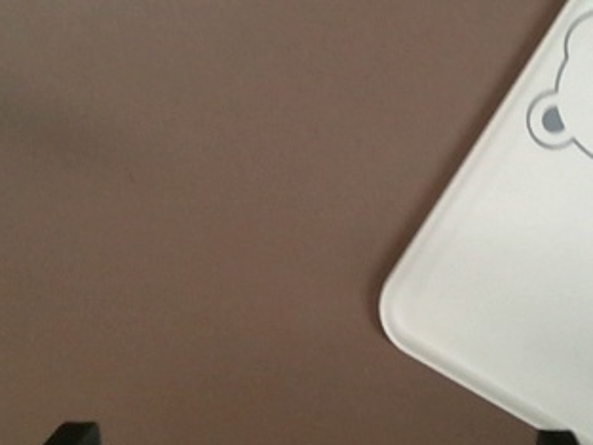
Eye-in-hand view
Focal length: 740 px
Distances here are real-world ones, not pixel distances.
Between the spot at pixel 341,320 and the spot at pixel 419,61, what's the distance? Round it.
17 cm

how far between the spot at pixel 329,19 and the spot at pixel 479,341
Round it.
About 22 cm, straight-line.

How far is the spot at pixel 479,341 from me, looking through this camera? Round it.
The depth is 47 cm.

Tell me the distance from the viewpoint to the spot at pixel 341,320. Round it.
47 cm, roughly.

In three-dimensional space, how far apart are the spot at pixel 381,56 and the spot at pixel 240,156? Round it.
That's roughly 11 cm.

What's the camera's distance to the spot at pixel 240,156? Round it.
Around 45 cm.

